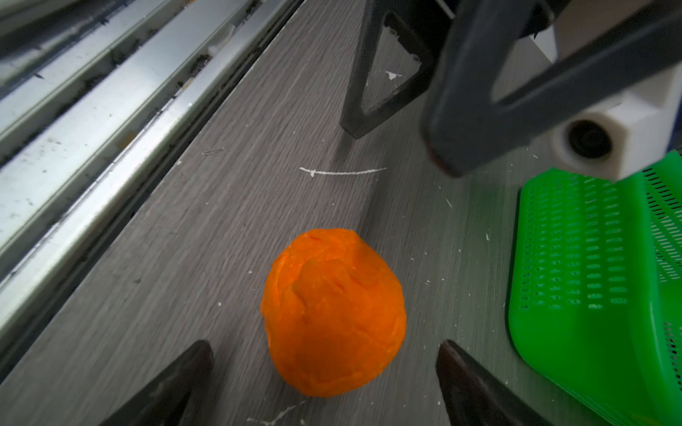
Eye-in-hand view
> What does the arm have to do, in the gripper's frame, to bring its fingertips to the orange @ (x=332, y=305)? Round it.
Right: 0 cm; up: 2 cm; forward: 0 cm.
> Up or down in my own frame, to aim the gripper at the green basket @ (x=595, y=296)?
Down.
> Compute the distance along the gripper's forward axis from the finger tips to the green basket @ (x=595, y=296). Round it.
6 cm.
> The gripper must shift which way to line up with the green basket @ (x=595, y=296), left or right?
Right.
